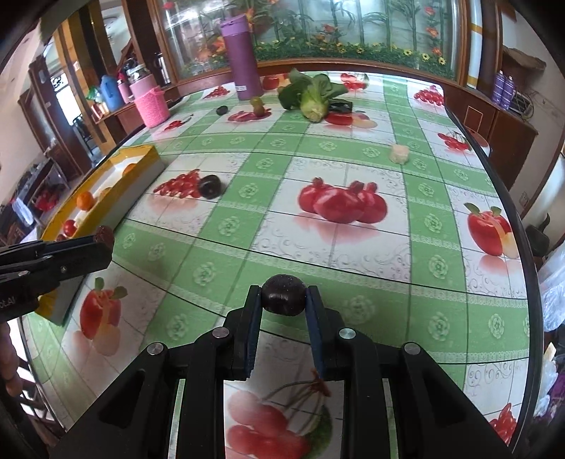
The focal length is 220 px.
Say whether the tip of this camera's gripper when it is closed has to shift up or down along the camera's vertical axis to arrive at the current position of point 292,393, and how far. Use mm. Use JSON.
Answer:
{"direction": "down", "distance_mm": 63}

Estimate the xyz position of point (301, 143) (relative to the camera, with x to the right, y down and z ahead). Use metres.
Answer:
(0.028, -0.124, 0.273)

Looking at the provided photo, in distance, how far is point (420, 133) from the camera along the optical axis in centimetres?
27.2

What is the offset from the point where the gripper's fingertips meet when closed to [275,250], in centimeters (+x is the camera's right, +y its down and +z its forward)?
(-0.5, -2.4, 4.9)

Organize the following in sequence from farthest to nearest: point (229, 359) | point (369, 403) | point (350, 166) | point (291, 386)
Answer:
point (350, 166) → point (291, 386) → point (229, 359) → point (369, 403)

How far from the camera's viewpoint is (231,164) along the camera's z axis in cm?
26.3

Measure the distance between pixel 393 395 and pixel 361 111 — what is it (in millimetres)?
407

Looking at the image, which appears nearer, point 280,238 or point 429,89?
point 280,238

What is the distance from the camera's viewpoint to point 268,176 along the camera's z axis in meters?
0.237

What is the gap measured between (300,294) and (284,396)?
0.231 feet

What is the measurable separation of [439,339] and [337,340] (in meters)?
0.105

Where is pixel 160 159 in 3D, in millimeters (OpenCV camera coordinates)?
(-182, -115, 277)

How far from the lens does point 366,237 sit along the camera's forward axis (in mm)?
174

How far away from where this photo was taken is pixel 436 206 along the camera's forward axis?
18.2 centimetres

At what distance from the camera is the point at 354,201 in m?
0.199

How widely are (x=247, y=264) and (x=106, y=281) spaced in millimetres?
166

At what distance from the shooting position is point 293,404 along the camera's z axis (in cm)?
10.5

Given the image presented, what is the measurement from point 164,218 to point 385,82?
52.1 centimetres

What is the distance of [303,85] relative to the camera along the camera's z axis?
0.298m

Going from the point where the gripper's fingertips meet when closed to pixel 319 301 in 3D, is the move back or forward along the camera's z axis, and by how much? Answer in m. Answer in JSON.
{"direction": "back", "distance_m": 0.028}

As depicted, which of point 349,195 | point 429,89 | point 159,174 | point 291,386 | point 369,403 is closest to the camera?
point 369,403

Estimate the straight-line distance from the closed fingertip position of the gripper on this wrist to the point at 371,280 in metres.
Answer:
0.070

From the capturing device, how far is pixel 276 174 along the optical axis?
237 mm

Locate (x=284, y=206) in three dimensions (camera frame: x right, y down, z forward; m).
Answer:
(0.004, -0.028, 0.207)

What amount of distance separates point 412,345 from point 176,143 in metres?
0.426

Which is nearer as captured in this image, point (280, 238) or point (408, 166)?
point (280, 238)

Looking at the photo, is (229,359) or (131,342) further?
(131,342)
